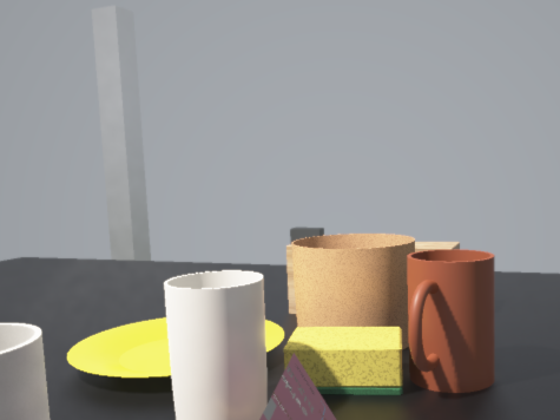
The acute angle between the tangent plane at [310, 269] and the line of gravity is 1 deg.
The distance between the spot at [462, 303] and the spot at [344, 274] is 13cm.
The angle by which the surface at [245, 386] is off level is 88 deg.
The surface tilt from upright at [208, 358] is 1 deg.
